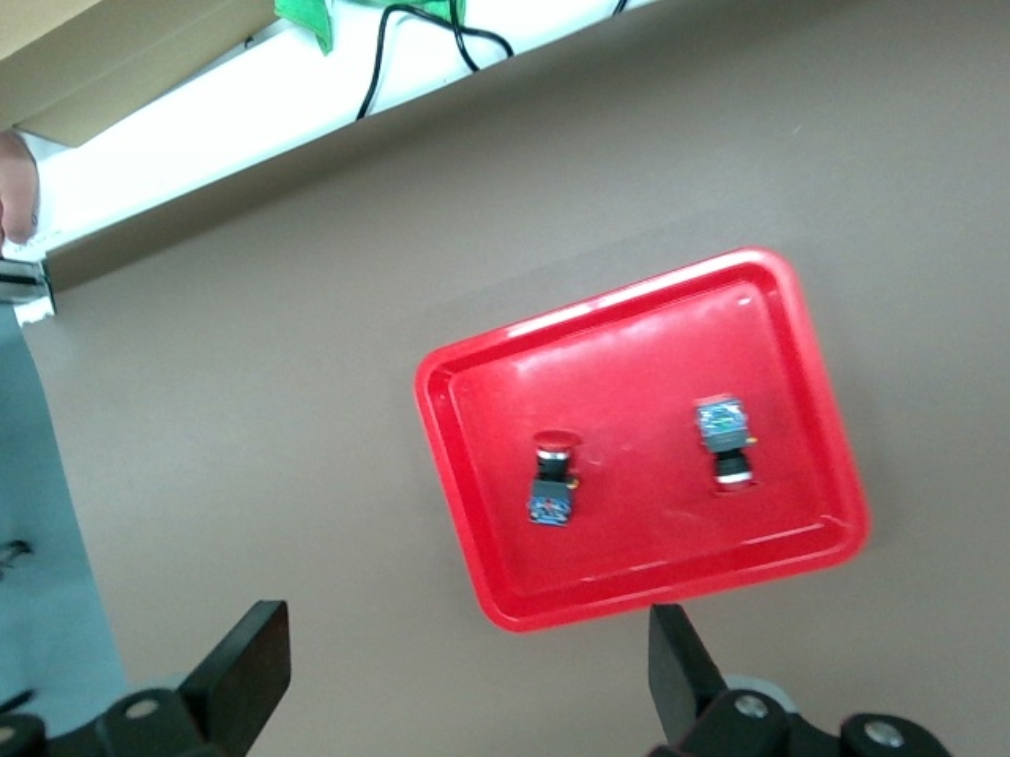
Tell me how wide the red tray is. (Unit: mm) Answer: 328 millimeters
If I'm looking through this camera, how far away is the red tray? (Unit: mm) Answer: 538 millimeters
